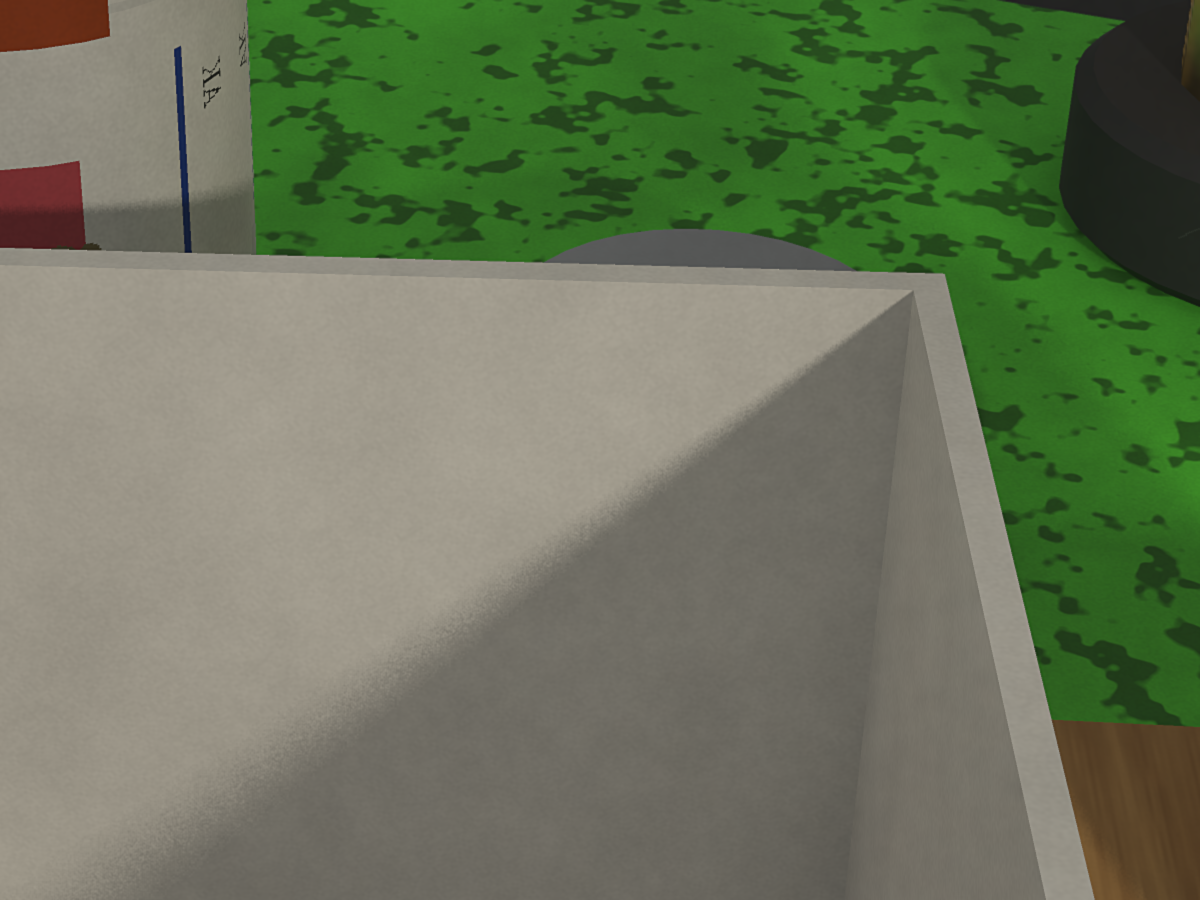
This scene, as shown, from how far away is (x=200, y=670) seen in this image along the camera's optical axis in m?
0.388

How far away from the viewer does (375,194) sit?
63.1 centimetres

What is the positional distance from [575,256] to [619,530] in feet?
0.553

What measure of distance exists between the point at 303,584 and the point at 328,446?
2.4 cm

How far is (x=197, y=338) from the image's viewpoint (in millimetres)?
358

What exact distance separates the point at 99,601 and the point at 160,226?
59mm

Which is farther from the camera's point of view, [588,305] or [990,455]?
[990,455]

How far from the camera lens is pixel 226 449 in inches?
14.49

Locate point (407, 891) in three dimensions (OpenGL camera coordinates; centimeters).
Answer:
(-2.9, -6.7, -41.2)

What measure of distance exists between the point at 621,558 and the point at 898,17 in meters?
0.383

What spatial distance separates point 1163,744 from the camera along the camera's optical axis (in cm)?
46.8

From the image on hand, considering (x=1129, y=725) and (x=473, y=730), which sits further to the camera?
(x=1129, y=725)

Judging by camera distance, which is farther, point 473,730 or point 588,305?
point 473,730

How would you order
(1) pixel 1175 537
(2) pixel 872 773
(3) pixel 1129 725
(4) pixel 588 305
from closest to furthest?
(4) pixel 588 305 → (2) pixel 872 773 → (3) pixel 1129 725 → (1) pixel 1175 537

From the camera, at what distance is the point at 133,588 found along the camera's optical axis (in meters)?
0.380

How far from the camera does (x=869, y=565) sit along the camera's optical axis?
379 millimetres

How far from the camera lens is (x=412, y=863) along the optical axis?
16.09 inches

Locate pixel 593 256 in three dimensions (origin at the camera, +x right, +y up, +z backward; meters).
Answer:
(-0.001, 0.039, -0.537)

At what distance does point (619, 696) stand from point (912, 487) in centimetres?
6.3

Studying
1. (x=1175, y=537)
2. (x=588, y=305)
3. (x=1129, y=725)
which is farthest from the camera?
(x=1175, y=537)

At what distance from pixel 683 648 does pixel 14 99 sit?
0.403 feet

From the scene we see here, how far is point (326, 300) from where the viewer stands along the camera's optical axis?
1.166 ft

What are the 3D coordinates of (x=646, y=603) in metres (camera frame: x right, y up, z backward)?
(0.007, -0.022, -0.383)
